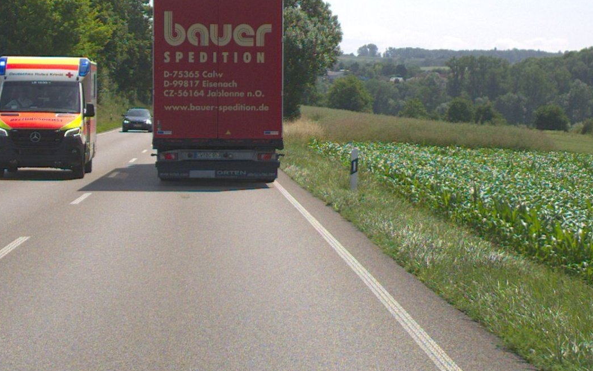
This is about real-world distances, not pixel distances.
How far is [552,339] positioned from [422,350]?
89 centimetres

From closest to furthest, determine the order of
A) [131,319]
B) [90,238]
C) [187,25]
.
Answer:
[131,319]
[90,238]
[187,25]

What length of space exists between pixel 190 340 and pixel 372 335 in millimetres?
1225

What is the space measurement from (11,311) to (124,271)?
11.5ft

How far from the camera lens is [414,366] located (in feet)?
37.9

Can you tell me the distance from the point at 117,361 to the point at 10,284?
198 inches

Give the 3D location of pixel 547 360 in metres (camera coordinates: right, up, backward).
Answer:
(1.49, -1.03, -11.55)

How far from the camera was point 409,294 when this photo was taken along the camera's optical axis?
1605cm

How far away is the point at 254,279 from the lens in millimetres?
17271

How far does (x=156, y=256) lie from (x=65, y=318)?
569 centimetres

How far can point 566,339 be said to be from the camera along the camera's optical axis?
38.7 feet

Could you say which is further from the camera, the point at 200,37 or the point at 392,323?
the point at 200,37

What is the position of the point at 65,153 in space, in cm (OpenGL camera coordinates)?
(-500, 69, -4171)

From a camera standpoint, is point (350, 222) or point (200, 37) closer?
point (350, 222)

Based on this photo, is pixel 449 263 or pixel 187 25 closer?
pixel 449 263

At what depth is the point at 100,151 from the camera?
42.2 m

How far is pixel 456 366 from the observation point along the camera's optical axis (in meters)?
11.5

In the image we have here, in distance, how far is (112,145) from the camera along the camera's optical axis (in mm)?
46880

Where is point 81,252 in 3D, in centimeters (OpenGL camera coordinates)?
(-226, -70, -2034)

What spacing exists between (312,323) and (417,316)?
3.14ft

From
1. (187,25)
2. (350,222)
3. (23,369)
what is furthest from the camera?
(187,25)

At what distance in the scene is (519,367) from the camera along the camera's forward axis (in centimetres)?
1152

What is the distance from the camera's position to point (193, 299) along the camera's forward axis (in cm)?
1540
